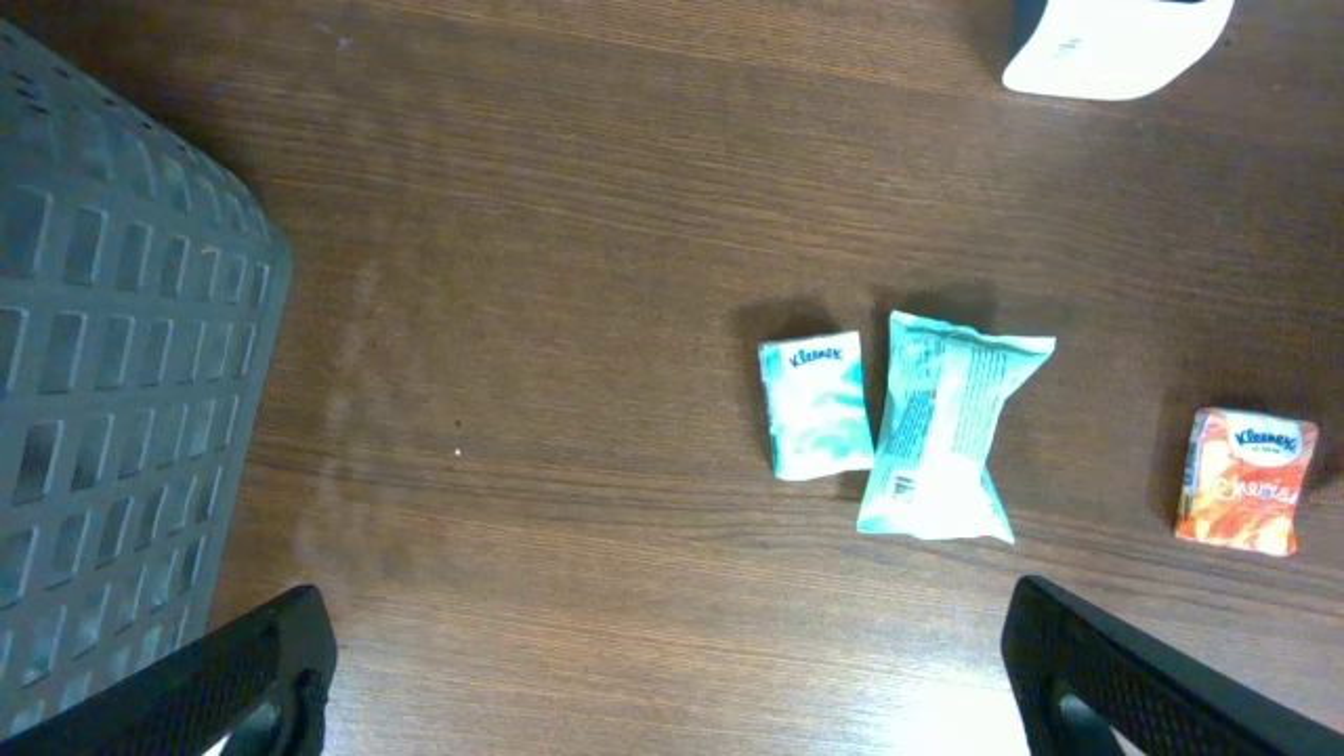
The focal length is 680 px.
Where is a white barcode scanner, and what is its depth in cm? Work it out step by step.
Position in the image: (1103, 49)
Edge pixels: (1015, 50), (1206, 50)
Size in pixels = 1206 - 1015 = 191 px
Real size ≈ 9.1 cm
Distance = focal length · real size / size in pixels = 680 · 9.1 / 191 = 32.4 cm
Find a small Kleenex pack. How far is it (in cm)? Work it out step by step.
Position in the image: (809, 366)
Edge pixels: (808, 339), (826, 473)
Size in pixels = √((826 - 808)² + (473 - 339)²) = 135 px
Real size ≈ 7.2 cm
Distance = focal length · real size / size in pixels = 680 · 7.2 / 135 = 36.3 cm
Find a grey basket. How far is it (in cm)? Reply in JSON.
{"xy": [141, 248], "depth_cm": 24.6}
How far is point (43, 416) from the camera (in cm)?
21.8
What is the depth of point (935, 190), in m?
0.39
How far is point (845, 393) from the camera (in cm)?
36.2
